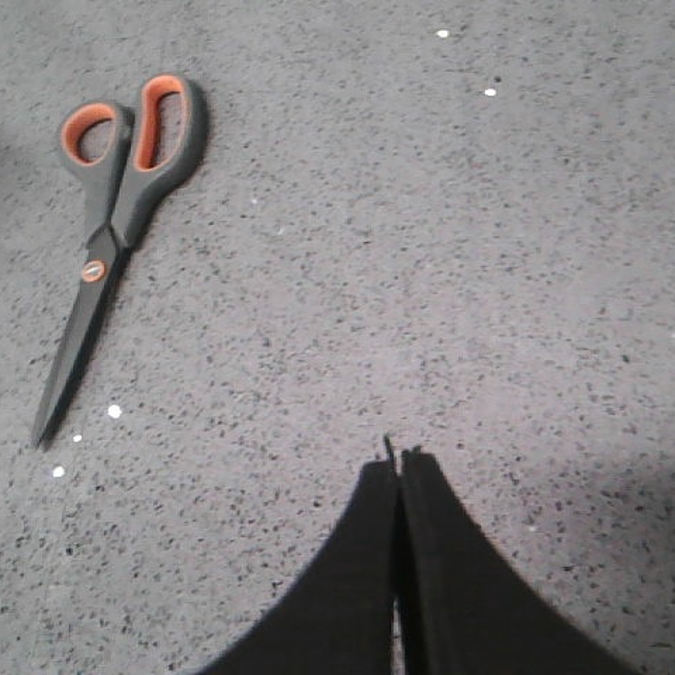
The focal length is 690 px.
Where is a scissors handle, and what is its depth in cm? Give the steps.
Location: (149, 182)
Opposite edges: (130, 156), (193, 171)
Size in pixels = sqrt((193 - 130)**2 + (171 - 156)**2) = 65 px
Real size ~ 3.2 cm
Depth = focal length * real size / size in pixels = 690 * 3.2 / 65 = 34.0 cm
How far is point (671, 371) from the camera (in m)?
0.24
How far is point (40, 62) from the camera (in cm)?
40.7
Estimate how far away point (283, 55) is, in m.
0.36
